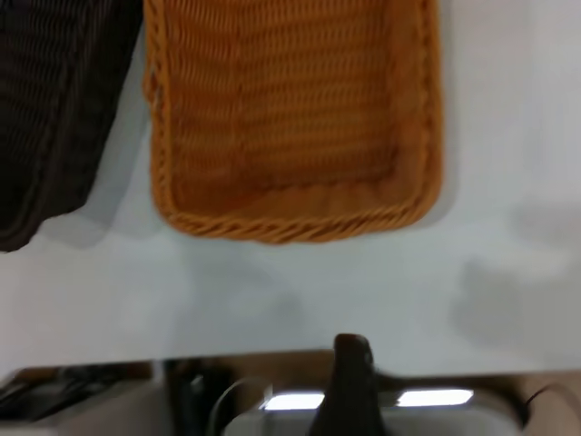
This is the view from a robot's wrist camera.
(1) which of pixel (163, 379) and pixel (385, 315) does the camera see from farther away
Tell me briefly.
Solution: The farther one is pixel (163, 379).
(2) Which of these is closer to the viewer: pixel (348, 233) or pixel (24, 123)? Tell me briefly.
Solution: It looks like pixel (348, 233) is nearer.
